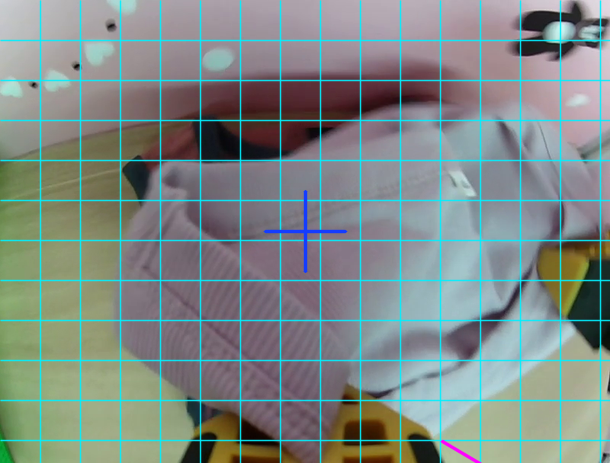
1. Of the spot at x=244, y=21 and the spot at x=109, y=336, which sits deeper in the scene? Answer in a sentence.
Of the pair the spot at x=244, y=21 and the spot at x=109, y=336, the one farther out is the spot at x=109, y=336.
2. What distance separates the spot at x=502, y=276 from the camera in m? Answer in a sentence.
Judging by eye, the spot at x=502, y=276 is 0.147 metres from the camera.
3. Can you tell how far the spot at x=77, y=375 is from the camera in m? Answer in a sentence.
From the viewpoint of this photo, the spot at x=77, y=375 is 0.178 metres away.
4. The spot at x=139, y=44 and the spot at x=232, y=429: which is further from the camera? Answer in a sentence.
Of the spot at x=139, y=44 and the spot at x=232, y=429, the more remote from the camera is the spot at x=139, y=44.
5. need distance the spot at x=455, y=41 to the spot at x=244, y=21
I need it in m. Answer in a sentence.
A straight line from the spot at x=455, y=41 to the spot at x=244, y=21 would be 0.167 metres long.
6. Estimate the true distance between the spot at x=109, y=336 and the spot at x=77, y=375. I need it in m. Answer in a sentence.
The vector from the spot at x=109, y=336 to the spot at x=77, y=375 has a length of 0.049 metres.
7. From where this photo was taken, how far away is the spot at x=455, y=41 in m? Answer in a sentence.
From where the picture was taken, the spot at x=455, y=41 is about 0.201 metres away.
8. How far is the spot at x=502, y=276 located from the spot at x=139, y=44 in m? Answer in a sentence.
From the spot at x=502, y=276 to the spot at x=139, y=44 it is 0.261 metres.
